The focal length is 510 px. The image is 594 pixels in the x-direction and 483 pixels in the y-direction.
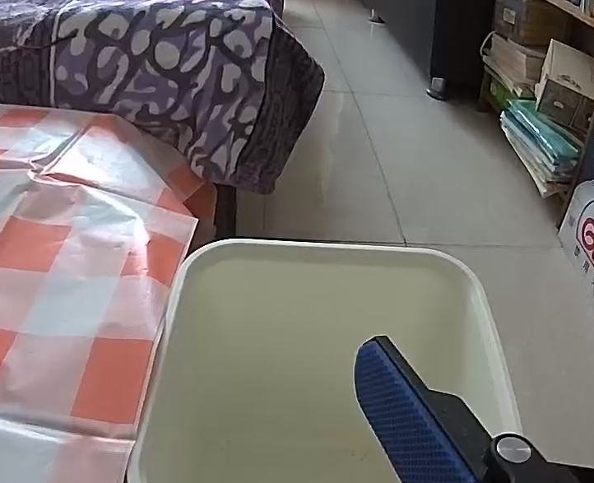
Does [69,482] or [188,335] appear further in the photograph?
[188,335]

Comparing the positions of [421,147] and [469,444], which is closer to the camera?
[469,444]

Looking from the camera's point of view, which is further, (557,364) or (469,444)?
(557,364)

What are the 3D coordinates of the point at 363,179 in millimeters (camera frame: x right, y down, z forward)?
(130, -115, 969)

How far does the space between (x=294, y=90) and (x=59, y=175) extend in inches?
13.69

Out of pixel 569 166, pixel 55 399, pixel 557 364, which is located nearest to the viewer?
pixel 55 399

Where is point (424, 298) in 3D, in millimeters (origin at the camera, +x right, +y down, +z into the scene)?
(105, 45, 400)

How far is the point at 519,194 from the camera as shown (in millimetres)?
974

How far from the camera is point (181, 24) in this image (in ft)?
1.900

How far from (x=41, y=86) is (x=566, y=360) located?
829 millimetres

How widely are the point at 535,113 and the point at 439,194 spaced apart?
264 millimetres

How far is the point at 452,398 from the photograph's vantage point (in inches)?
3.66

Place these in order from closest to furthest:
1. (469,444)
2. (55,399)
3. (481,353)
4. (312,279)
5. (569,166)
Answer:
(469,444), (55,399), (481,353), (312,279), (569,166)

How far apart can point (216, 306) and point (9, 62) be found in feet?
1.506

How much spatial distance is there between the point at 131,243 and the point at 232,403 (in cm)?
19.0

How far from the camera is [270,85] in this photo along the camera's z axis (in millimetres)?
629

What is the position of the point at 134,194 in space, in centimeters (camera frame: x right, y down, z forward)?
(-14.8, -4.3, 44.6)

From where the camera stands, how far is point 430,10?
1.150m

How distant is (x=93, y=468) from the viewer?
23.2 cm

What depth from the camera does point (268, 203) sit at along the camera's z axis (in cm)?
88.3

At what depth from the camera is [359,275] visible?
39.2cm

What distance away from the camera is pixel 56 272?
33.7cm

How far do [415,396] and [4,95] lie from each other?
668 mm
